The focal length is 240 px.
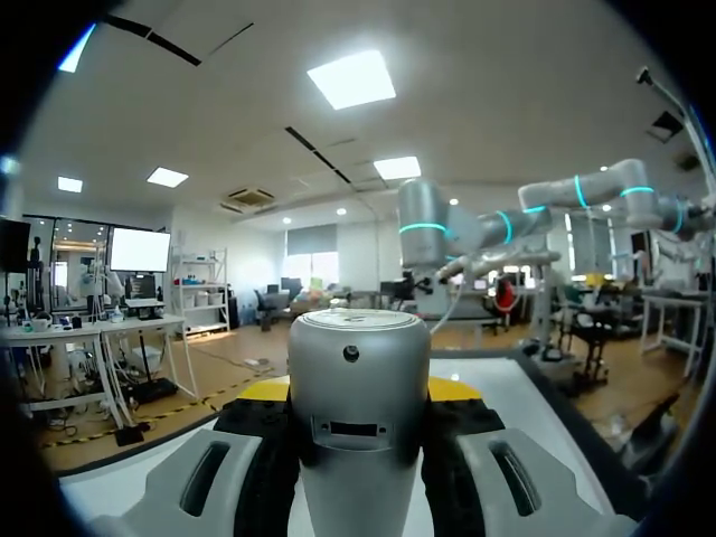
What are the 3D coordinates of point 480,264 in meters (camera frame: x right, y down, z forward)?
(0.822, -0.083, 1.521)

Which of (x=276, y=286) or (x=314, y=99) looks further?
(x=276, y=286)

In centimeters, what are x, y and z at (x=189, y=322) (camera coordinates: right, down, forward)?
(-341.2, 91.1, 368.7)

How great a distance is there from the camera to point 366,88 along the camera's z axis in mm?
1518

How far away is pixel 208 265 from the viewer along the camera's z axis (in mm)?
4367

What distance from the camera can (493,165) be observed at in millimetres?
2806

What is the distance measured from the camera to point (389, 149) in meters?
2.68

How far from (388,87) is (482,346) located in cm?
337.6

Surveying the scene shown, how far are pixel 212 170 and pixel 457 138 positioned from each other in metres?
3.30

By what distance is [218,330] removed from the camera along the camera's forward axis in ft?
13.84

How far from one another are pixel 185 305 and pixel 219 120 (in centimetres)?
328.2

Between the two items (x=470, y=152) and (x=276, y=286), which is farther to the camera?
(x=276, y=286)

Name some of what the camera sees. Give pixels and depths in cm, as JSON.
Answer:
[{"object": "probe", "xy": [359, 379], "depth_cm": 6.7}]

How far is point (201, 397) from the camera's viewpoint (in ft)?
5.06

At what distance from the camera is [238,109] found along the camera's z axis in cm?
159.7

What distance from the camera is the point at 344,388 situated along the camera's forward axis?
67 mm

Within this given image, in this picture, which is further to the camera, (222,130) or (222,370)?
(222,370)

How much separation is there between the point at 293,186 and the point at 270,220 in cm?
173.8
